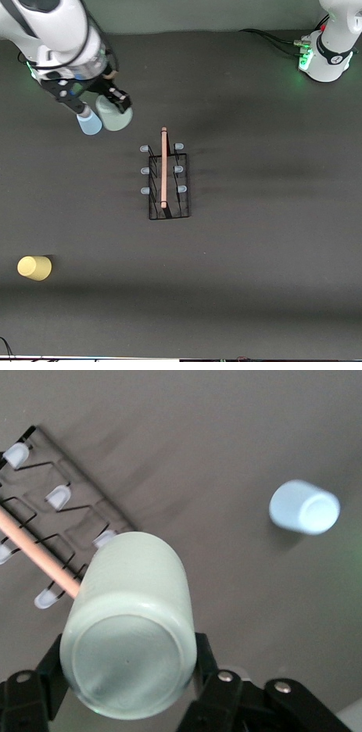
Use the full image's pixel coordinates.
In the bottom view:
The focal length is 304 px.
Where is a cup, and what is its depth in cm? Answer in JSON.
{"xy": [128, 626], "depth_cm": 12.0}
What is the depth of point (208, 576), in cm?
52.6
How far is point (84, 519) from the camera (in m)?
0.490
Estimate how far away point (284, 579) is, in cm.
53.4
